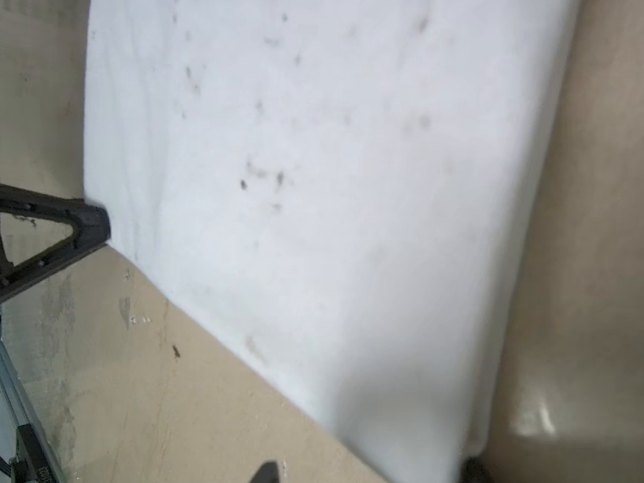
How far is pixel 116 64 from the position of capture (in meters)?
0.198

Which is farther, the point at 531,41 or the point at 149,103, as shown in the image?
the point at 149,103

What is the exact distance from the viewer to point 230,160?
133 millimetres

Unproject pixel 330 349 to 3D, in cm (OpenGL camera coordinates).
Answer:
(0.3, -2.7, -11.0)

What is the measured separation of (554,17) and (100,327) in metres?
0.288

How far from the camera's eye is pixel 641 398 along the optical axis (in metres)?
0.067

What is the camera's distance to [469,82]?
0.075 m

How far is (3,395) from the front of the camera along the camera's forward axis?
550 mm

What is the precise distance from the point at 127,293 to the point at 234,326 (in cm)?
12.5

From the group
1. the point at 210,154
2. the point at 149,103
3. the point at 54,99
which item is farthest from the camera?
the point at 54,99

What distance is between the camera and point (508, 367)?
0.085m

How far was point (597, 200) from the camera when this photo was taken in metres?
0.070

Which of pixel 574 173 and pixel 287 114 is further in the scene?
pixel 287 114

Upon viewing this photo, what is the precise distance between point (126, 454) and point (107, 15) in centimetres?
21.8

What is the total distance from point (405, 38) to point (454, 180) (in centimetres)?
2.9

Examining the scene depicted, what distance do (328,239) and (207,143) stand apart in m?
0.062

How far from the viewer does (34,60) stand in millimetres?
377

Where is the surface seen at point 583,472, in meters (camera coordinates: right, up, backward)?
(0.051, -0.042, -0.075)

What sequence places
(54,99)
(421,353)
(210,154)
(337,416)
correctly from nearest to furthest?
(421,353) < (337,416) < (210,154) < (54,99)

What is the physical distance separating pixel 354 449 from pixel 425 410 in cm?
2.8

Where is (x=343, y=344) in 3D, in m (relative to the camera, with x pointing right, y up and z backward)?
(0.006, -0.025, -0.107)

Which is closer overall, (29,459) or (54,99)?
(54,99)

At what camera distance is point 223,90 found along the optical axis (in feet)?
0.439
